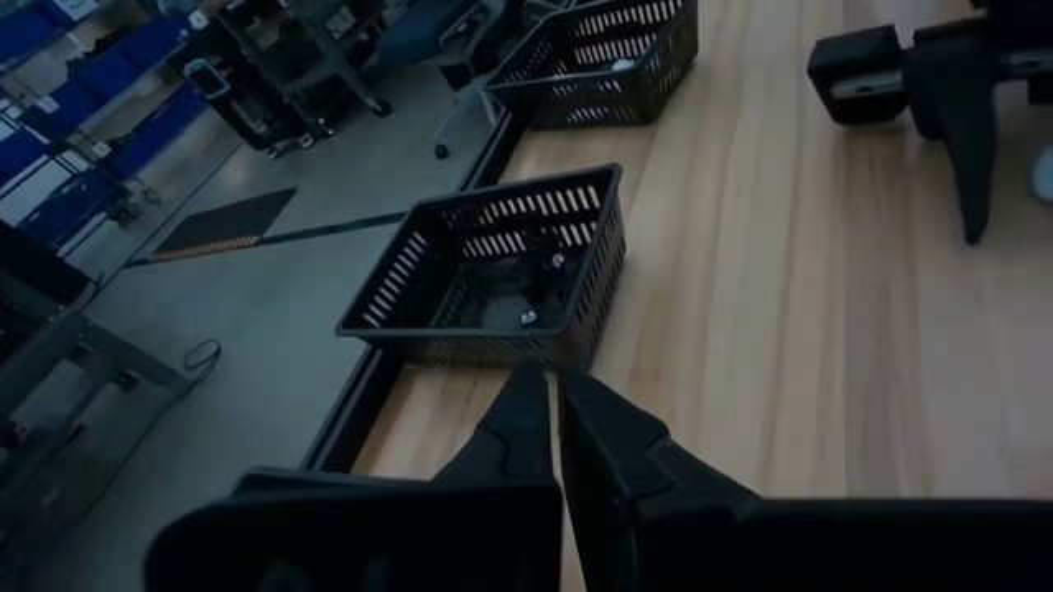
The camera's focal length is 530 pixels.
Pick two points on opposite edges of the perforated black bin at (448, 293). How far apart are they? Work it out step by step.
True size ≈ 15.2 cm
Opposite edges: (375, 265), (621, 265)
Size in pixels = 621 - 375 = 246 px
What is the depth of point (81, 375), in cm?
243.5
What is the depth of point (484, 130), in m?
2.525
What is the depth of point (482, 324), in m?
0.333
